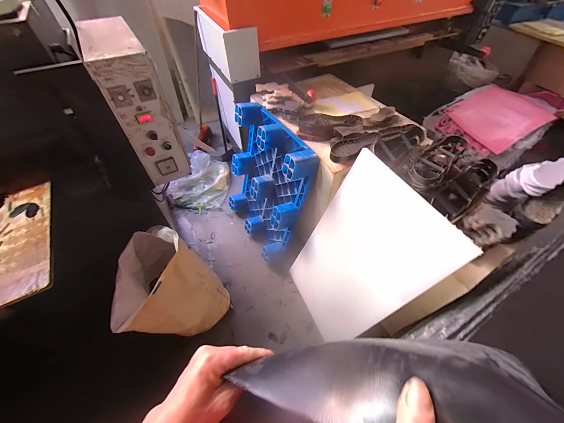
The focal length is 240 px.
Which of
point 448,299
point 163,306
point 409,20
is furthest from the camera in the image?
point 409,20

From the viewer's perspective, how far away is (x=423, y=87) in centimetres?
204.1

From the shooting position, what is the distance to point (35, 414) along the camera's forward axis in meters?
1.206

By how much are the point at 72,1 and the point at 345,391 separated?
8.108ft

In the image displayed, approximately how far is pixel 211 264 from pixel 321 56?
60.63 inches

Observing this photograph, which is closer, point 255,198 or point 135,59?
point 135,59

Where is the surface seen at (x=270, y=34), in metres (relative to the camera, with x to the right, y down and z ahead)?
(-0.071, -1.029, 1.397)

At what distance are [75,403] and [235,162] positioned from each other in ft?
5.225

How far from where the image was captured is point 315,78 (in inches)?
62.19

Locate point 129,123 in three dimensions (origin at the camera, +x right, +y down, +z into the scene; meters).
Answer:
(-0.495, -0.285, 0.775)

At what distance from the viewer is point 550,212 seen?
30.50 inches

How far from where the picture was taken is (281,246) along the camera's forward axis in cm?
152.1

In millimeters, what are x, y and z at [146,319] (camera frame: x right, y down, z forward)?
(-504, 401, 889)

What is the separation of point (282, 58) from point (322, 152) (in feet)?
2.741

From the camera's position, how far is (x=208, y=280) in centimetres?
116.8

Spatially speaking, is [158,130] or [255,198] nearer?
[158,130]

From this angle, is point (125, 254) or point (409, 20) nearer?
point (125, 254)

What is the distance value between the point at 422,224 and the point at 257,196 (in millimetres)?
923

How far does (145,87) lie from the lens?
733 millimetres

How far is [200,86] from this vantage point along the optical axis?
6.652 feet

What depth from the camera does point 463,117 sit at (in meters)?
2.011

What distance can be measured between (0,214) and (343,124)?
128.2 cm

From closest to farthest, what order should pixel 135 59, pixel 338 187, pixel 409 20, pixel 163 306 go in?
1. pixel 135 59
2. pixel 163 306
3. pixel 338 187
4. pixel 409 20
